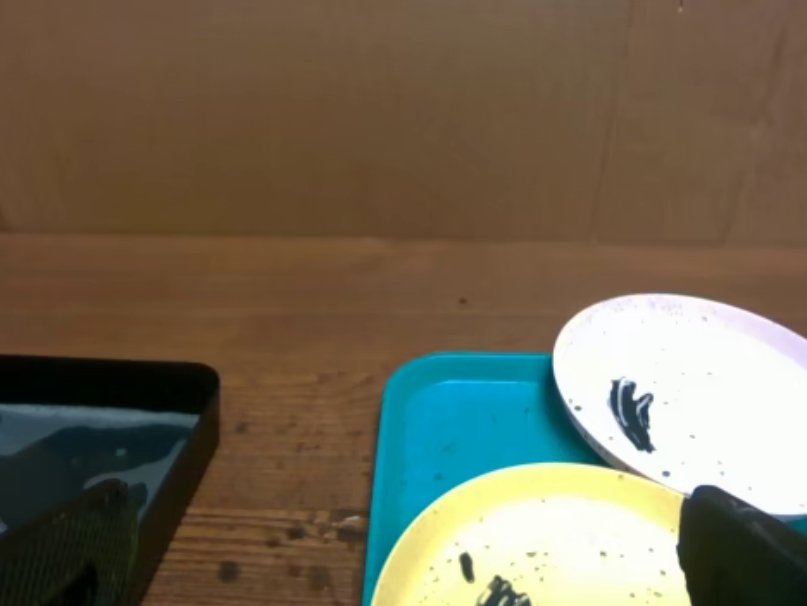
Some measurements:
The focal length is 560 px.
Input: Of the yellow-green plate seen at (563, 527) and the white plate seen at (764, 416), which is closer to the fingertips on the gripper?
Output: yellow-green plate
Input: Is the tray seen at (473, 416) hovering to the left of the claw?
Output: No.
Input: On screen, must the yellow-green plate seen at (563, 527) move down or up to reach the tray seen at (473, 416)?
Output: up
